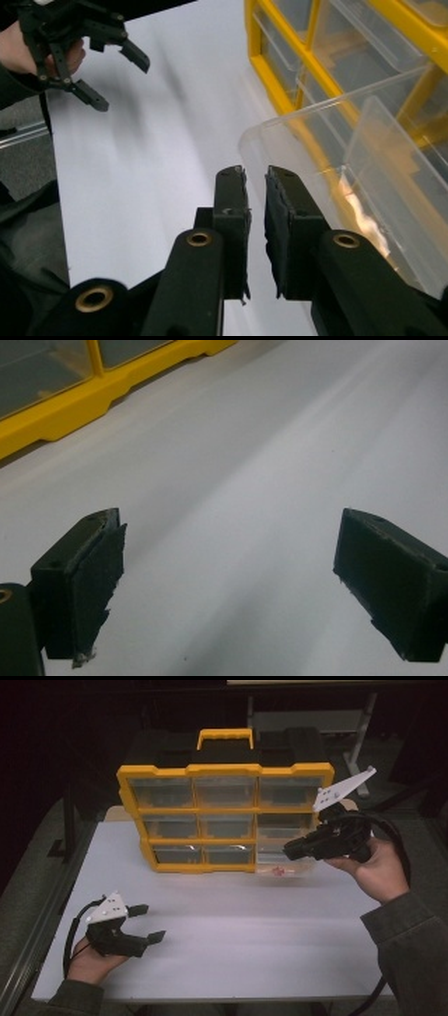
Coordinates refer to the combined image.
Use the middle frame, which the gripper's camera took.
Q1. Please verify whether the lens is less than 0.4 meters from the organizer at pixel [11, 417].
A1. yep

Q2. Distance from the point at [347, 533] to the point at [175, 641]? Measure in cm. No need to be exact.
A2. 10 centimeters

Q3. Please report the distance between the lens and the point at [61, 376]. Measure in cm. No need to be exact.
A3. 22 centimeters or so.

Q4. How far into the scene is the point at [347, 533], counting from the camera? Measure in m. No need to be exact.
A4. About 0.10 meters from the camera.

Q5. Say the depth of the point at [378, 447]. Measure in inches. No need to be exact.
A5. It's roughly 10 inches from the lens.

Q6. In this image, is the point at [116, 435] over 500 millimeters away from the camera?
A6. nope

